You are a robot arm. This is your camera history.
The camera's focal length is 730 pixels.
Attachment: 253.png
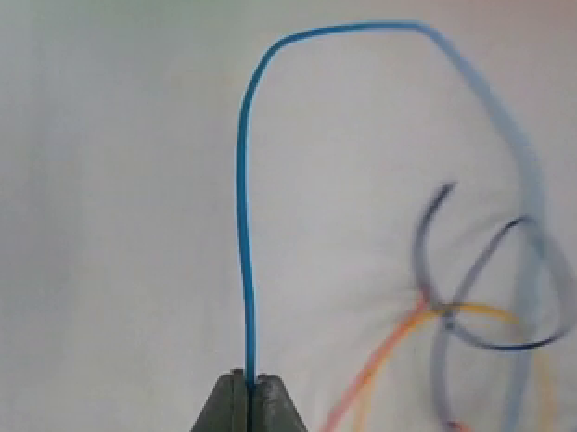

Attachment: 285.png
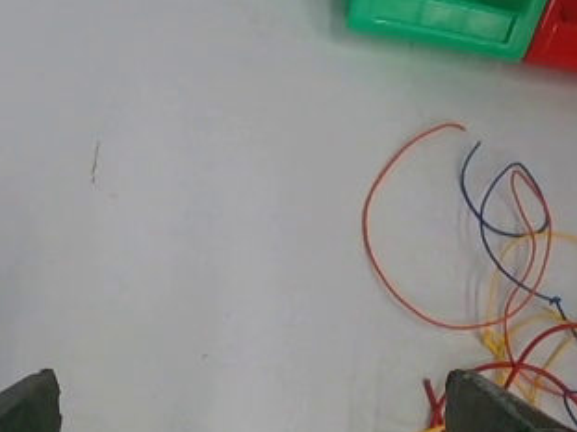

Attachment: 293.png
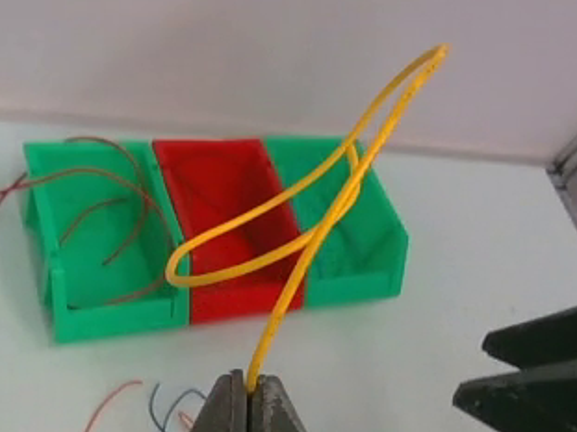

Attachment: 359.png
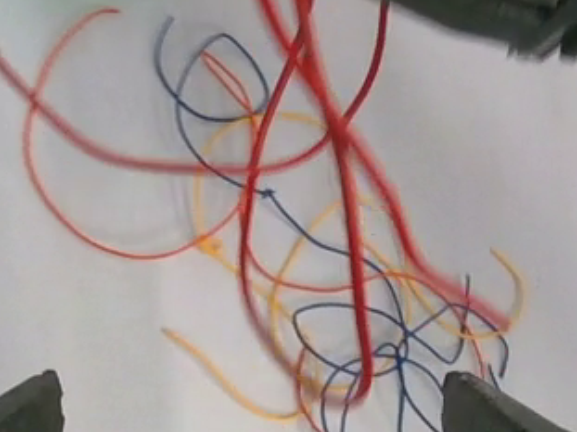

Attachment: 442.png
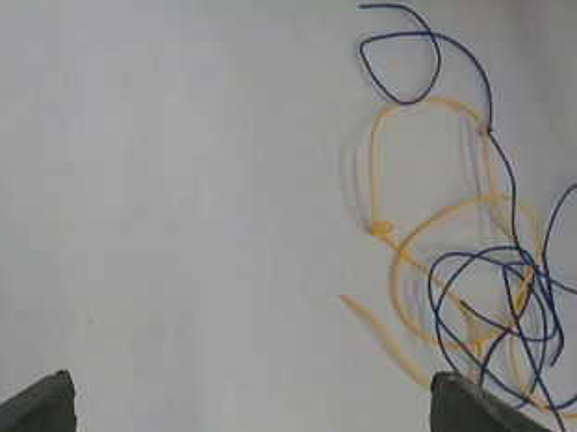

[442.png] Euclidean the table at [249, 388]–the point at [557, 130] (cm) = 25.8
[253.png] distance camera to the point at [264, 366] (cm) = 23.8
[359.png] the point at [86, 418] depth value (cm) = 33.6
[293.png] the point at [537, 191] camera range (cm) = 103.9
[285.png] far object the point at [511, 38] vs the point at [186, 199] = point at [511, 38]
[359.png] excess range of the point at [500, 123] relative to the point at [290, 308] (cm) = 9.3
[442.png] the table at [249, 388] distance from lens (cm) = 36.0
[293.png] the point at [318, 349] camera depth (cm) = 72.7
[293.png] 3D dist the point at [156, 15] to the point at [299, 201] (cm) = 25.2
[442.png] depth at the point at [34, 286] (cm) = 34.6
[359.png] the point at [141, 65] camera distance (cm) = 40.1
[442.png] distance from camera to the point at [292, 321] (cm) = 37.8
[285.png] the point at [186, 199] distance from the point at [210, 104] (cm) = 6.4
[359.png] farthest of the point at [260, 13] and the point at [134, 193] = point at [260, 13]
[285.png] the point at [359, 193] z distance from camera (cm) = 44.6
